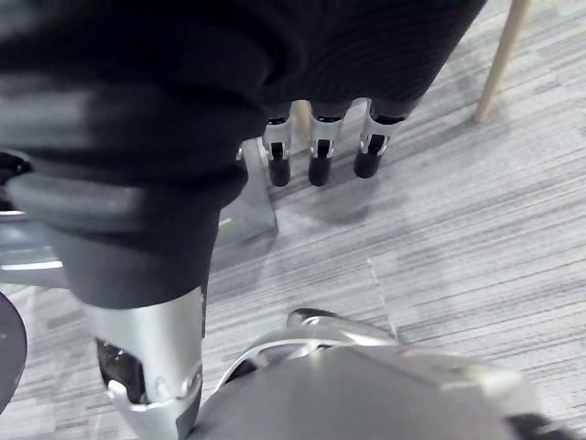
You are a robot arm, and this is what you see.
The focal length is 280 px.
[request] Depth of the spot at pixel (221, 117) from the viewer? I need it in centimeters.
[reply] 5.1 cm
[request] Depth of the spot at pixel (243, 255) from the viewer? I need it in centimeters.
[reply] 67.0 cm
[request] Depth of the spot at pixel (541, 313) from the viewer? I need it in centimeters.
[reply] 46.6 cm
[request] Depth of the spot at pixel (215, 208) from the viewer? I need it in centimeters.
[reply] 6.1 cm
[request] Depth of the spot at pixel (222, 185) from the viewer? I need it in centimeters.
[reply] 5.9 cm
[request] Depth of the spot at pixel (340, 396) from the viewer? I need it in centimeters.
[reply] 7.8 cm
